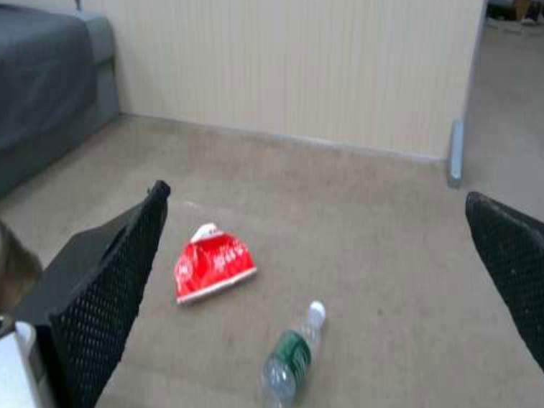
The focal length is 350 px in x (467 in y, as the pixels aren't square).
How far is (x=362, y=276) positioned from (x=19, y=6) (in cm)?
135.7

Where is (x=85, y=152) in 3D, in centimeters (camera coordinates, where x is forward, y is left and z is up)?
(117.5, 60.1, 12.4)

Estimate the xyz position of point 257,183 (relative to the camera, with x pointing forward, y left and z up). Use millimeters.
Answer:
(1028, 40, 43)

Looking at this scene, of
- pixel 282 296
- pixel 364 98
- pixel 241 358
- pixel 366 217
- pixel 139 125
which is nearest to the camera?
pixel 241 358

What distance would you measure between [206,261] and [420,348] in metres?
0.42

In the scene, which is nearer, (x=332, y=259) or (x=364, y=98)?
(x=332, y=259)

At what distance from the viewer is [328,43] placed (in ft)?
3.63

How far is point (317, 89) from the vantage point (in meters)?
1.16

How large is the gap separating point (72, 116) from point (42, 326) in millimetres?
1230

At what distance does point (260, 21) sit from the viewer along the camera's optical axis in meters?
1.14

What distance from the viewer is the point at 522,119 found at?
141.3cm

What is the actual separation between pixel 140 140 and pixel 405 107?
0.89 metres

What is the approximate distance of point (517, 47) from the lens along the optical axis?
246.4 centimetres

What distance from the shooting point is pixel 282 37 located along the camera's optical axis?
3.732 feet

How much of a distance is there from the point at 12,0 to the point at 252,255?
48.64 inches

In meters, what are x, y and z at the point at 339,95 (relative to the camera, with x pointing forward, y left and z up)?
(1.152, -0.222, 0.265)

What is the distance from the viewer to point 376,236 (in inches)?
33.04

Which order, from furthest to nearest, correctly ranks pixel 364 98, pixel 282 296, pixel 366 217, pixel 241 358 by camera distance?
1. pixel 364 98
2. pixel 366 217
3. pixel 282 296
4. pixel 241 358

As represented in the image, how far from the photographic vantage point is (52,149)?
1.10 m

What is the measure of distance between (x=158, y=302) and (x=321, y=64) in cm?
75.2

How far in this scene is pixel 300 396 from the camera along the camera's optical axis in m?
0.54

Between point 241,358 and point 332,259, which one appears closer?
point 241,358

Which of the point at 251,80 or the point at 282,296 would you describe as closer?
the point at 282,296
